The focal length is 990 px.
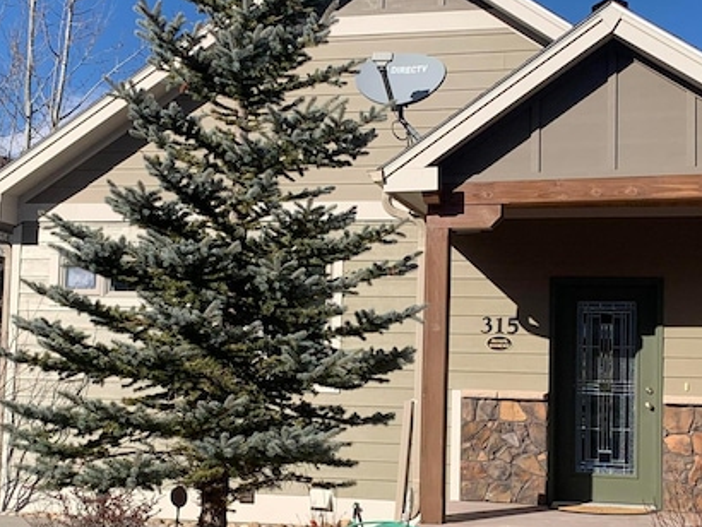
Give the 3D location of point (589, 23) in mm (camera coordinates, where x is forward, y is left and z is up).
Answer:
(7358, -1744, 1755)

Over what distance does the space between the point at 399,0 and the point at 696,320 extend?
13.6 feet

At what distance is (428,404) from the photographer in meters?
7.42

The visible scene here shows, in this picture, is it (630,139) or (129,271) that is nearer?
(129,271)

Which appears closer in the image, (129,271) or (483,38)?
(129,271)

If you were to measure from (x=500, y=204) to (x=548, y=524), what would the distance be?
8.25ft

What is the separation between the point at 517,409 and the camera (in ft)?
29.2

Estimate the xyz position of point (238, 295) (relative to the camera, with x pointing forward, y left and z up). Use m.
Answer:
(4.53, 0.52, -0.15)

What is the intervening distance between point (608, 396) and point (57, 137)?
19.0ft

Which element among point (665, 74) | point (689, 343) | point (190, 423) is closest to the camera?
point (190, 423)

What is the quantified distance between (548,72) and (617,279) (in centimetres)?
255

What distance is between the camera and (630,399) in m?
9.03

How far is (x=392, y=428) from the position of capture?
9092 mm

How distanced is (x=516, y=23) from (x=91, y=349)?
20.9 feet

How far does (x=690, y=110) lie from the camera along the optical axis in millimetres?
7426

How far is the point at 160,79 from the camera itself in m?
9.56

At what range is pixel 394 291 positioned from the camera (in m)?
9.28

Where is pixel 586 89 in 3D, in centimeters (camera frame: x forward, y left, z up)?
(756, -177, 131)

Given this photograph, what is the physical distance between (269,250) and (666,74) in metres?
4.15

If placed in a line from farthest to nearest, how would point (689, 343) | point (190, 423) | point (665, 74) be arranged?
point (689, 343), point (665, 74), point (190, 423)

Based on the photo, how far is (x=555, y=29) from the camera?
9.21 m

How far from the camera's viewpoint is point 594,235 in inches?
361

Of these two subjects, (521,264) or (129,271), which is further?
(521,264)
